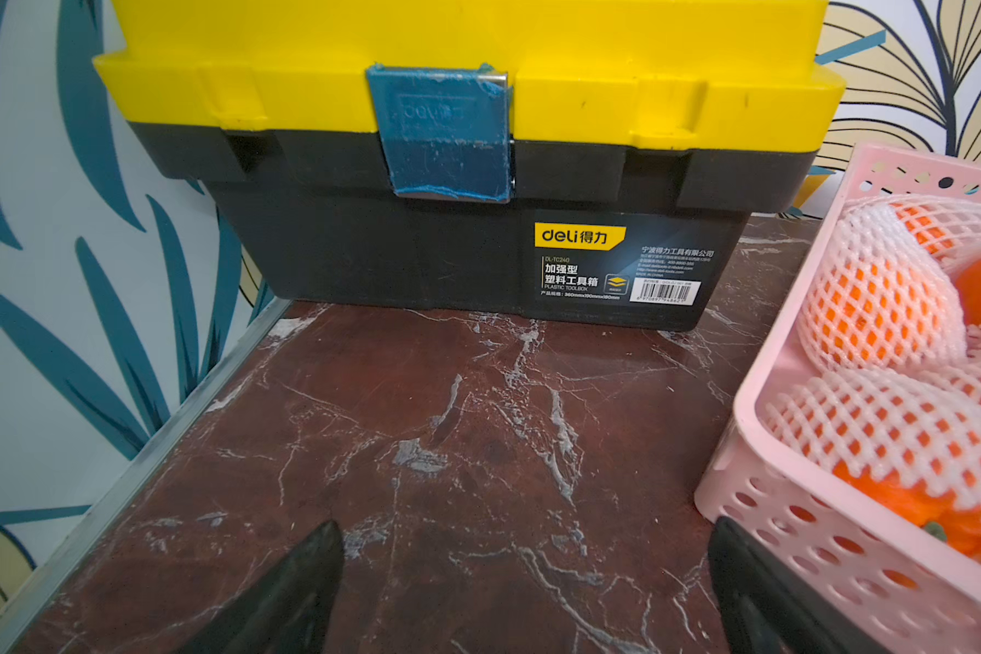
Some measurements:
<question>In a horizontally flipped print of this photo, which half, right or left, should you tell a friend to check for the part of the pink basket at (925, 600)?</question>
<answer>Left.</answer>
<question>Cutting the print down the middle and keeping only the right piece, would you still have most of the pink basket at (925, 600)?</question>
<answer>Yes.</answer>
